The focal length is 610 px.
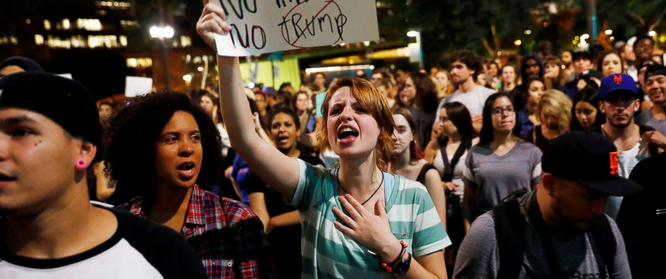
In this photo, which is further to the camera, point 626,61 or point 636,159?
point 626,61

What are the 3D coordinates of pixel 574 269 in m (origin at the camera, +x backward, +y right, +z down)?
(-2.78, 1.10, 0.59)

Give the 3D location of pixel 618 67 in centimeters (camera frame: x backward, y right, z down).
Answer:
(-934, 438, -111)

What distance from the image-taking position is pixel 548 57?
464 inches

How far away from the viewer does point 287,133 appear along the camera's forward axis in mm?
6415

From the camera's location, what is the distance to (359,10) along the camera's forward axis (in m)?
3.06

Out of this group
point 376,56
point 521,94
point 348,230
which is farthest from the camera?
point 376,56

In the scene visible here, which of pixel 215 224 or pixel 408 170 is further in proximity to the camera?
pixel 408 170

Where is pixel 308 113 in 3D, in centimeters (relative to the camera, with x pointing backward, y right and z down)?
(-1090, -43, -47)

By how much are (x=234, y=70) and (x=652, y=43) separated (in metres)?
10.3

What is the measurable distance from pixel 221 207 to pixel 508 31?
2905cm

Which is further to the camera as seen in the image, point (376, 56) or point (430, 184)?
point (376, 56)

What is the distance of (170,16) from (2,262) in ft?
188

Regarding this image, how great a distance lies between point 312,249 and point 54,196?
126cm

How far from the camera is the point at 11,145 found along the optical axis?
73.8 inches

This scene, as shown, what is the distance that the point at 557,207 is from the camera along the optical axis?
9.16 feet

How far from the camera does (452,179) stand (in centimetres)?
608

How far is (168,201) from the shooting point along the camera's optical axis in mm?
3342

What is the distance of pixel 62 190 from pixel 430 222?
162cm

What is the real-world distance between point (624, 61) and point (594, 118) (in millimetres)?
6934

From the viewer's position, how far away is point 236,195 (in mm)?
6710

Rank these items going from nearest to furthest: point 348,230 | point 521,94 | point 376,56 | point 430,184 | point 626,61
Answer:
point 348,230, point 430,184, point 521,94, point 626,61, point 376,56

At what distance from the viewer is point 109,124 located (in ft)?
12.2
